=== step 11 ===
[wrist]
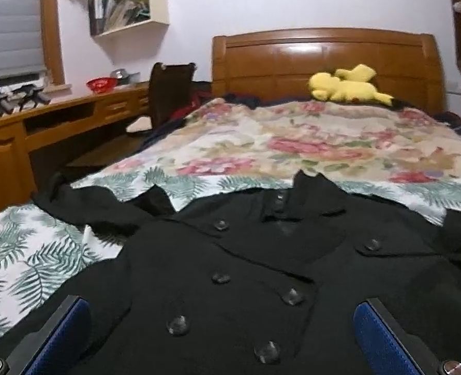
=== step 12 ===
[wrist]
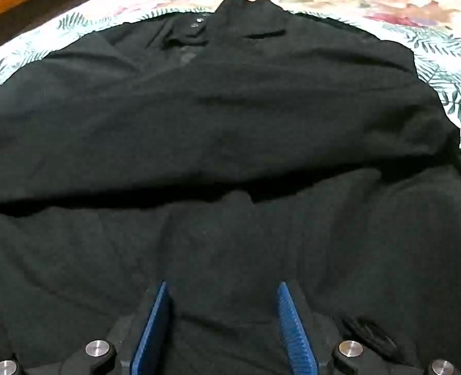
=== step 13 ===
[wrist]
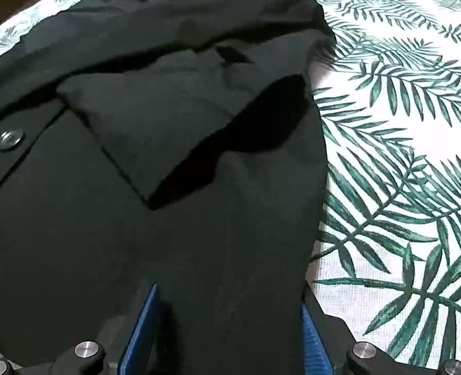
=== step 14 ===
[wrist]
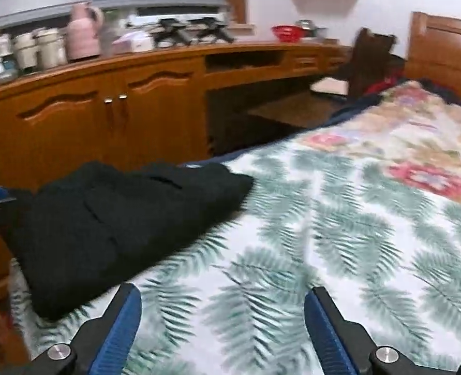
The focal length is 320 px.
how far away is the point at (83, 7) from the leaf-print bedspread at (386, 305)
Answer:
The real-world distance between the leaf-print bedspread at (386, 305) and the point at (83, 7) is approximately 1343 millimeters.
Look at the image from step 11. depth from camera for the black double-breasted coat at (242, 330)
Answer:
Measured from the camera, the black double-breasted coat at (242, 330) is 280 millimeters away.
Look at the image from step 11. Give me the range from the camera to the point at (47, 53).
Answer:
The camera is separated from the point at (47, 53) by 1695 millimeters.
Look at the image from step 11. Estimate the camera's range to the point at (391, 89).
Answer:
The z-distance from the camera to the point at (391, 89) is 1669 millimeters.
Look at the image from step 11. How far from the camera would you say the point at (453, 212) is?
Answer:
The depth at the point at (453, 212) is 399 millimeters.
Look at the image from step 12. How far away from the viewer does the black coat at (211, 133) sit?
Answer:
The z-distance from the camera to the black coat at (211, 133) is 159 millimeters.
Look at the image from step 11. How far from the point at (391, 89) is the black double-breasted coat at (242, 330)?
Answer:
The direct distance between the black double-breasted coat at (242, 330) and the point at (391, 89) works out to 1832 millimeters.
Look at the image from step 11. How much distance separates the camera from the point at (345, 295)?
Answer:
Measured from the camera, the point at (345, 295) is 318 millimeters away.
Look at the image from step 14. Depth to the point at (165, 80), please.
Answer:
The distance from the camera to the point at (165, 80) comes out to 1105 millimeters.
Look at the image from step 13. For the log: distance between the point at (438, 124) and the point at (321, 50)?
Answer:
The direct distance between the point at (438, 124) and the point at (321, 50) works out to 138 millimeters.
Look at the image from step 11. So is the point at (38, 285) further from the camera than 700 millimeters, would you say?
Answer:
no
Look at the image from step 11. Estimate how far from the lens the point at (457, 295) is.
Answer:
The distance from the camera to the point at (457, 295) is 262 millimeters.
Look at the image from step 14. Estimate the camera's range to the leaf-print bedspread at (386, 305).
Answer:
The distance from the camera to the leaf-print bedspread at (386, 305) comes out to 334 millimeters.
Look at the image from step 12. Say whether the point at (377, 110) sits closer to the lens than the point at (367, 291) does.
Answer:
no
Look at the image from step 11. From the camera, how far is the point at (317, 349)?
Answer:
Looking through the camera, the point at (317, 349) is about 245 millimeters away.
